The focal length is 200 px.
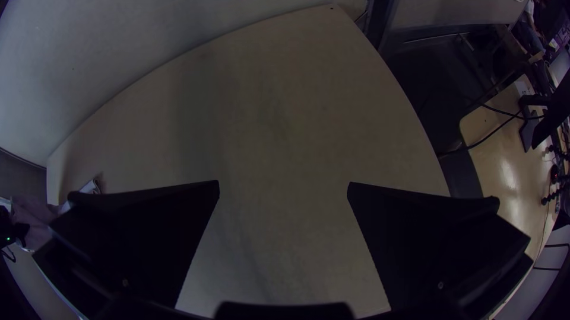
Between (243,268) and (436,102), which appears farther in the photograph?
(436,102)

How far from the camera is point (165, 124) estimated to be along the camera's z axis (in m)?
0.333

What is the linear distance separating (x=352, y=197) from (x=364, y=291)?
23.5 centimetres

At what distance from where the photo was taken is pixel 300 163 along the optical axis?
284 mm

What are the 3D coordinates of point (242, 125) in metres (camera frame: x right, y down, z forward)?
(-0.064, -0.015, 0.313)

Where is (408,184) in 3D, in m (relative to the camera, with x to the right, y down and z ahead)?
(0.181, 0.072, 0.252)

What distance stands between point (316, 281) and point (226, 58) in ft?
1.336

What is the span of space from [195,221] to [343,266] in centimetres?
24.0

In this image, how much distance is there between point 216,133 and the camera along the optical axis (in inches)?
12.36

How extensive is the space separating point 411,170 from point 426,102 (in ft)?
4.052

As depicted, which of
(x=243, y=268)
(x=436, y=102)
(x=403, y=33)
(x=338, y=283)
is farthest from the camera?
(x=436, y=102)

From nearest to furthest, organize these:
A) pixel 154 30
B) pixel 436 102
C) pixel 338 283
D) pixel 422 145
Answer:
pixel 338 283, pixel 422 145, pixel 154 30, pixel 436 102

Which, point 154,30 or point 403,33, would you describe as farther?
point 403,33

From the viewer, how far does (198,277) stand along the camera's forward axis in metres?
0.241

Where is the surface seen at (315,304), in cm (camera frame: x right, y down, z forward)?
(4.5, 24.2, 21.4)

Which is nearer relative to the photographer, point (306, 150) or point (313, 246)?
point (313, 246)

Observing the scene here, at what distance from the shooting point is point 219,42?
38.0 cm

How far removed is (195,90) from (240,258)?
0.293 m

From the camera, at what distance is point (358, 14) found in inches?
17.64

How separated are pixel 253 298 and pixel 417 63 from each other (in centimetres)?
168.3

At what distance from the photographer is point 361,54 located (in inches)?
12.97

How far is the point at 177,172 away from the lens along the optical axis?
30.1 centimetres

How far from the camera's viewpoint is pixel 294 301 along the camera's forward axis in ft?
0.718
